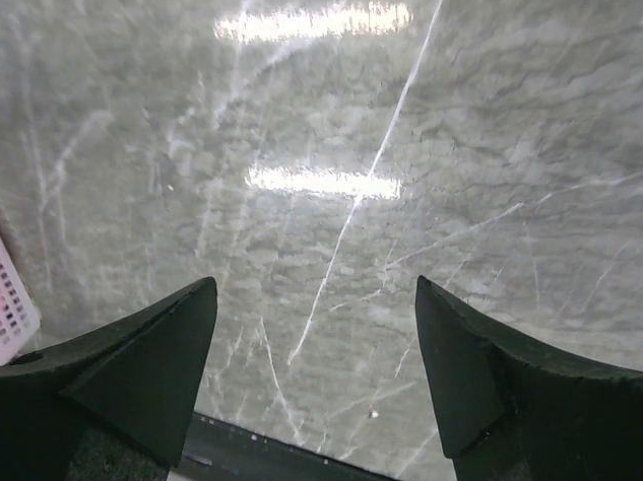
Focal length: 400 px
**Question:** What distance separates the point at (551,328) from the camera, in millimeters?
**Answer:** 240mm.

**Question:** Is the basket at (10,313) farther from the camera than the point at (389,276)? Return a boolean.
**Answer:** True

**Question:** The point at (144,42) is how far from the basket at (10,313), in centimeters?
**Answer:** 34.4cm.

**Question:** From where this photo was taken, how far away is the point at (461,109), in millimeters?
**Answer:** 209mm.

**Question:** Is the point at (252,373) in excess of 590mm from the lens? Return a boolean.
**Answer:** False

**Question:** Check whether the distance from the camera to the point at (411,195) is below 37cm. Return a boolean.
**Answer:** True

